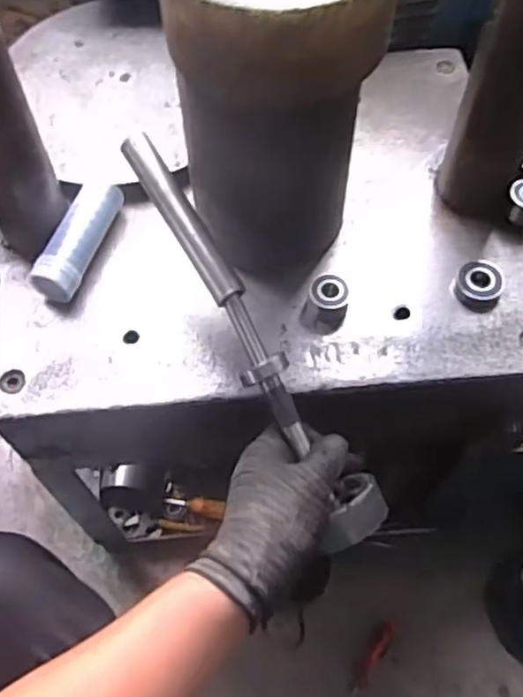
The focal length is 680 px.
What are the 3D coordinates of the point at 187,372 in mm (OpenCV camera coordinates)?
(-60, 19, 553)

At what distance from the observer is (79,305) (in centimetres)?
58.8

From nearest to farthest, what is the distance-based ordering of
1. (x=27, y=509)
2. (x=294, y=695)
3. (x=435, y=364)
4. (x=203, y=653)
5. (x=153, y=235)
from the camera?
(x=203, y=653) < (x=435, y=364) < (x=153, y=235) < (x=294, y=695) < (x=27, y=509)

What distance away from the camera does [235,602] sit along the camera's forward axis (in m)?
0.42

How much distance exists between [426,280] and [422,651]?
20.16 inches

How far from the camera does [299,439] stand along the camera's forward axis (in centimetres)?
50.7

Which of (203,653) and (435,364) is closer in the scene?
(203,653)

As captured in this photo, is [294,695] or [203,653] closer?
[203,653]

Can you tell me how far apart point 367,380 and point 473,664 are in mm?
508

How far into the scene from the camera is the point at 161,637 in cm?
39.7

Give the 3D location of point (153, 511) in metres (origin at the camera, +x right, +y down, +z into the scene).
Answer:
(-0.147, 0.222, 0.924)

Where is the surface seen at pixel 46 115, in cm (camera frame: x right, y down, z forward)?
(-21.3, -23.1, 66.8)

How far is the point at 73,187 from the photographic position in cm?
60.8

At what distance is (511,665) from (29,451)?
649 mm

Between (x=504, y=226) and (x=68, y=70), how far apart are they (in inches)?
18.02

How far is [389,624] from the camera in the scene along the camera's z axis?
863 millimetres

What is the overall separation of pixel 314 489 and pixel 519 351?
0.706 ft

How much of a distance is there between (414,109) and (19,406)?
0.47m

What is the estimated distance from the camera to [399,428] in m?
0.89

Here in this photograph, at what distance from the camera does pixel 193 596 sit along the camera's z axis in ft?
1.36

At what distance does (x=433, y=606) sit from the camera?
2.856ft

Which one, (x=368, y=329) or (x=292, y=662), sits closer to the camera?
(x=368, y=329)

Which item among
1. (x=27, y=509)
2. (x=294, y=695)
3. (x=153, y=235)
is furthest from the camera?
(x=27, y=509)
